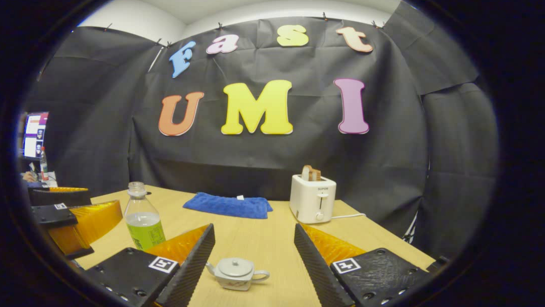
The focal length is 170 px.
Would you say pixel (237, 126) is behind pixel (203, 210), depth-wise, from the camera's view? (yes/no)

Yes.

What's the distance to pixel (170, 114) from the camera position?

92.8 cm.

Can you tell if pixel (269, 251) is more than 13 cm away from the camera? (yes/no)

Yes.

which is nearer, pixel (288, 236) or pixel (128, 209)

Pixel (128, 209).

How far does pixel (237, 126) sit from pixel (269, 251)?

67.4 cm.

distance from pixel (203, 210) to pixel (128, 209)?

42.4 cm.

